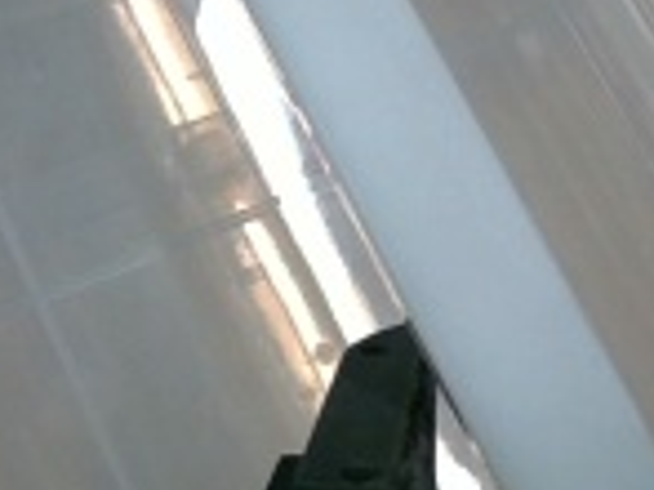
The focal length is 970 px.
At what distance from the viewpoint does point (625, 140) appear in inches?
13.26

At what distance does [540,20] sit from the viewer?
1.154ft

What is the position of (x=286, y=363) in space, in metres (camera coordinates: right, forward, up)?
(-0.011, 0.296, -0.036)

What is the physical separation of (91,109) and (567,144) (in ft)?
0.51

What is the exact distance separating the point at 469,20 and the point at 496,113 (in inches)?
1.47

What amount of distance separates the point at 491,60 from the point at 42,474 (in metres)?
0.20

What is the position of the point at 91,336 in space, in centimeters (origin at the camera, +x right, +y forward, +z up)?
(-6.7, 29.7, -2.7)

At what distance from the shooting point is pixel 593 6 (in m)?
0.36

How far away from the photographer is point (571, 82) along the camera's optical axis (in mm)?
344

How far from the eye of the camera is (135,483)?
282 mm

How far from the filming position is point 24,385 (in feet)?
0.95

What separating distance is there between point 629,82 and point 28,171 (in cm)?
20.4

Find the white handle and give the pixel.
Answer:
(442, 224)

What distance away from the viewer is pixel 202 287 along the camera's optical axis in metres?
0.30

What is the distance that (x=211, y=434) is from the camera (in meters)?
0.29
